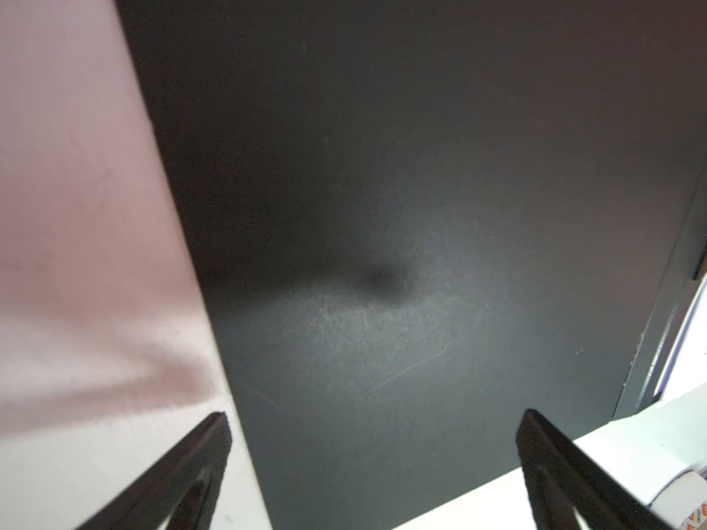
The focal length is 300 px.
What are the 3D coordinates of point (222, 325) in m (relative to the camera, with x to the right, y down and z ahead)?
(-0.041, 0.018, 0.097)

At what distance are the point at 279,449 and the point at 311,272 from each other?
7.3 centimetres

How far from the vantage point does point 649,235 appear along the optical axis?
0.483ft

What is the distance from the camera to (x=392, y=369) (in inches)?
4.95

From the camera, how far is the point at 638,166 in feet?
0.417

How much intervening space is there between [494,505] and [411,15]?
0.263 meters

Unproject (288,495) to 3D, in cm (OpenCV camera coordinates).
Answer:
(-2.8, 9.4, 13.3)

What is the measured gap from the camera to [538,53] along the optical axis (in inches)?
3.73

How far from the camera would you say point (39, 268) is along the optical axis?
78mm

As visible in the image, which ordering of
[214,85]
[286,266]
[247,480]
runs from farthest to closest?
1. [247,480]
2. [286,266]
3. [214,85]

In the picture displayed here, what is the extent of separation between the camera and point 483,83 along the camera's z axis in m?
0.093

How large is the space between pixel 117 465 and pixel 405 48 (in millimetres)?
152

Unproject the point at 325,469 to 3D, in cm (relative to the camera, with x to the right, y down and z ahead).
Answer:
(-1.2, 8.5, 13.5)

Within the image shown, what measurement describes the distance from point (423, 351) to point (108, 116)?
0.123 meters

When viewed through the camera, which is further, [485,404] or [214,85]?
[485,404]

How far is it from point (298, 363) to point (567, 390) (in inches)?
6.61

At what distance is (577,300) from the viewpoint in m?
0.148

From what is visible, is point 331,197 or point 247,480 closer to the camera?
point 331,197

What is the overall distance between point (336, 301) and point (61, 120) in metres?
0.081

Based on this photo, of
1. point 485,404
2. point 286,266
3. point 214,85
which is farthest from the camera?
point 485,404

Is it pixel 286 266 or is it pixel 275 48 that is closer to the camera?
pixel 275 48

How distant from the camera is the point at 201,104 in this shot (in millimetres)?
74

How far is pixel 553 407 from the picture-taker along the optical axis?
17.8 cm
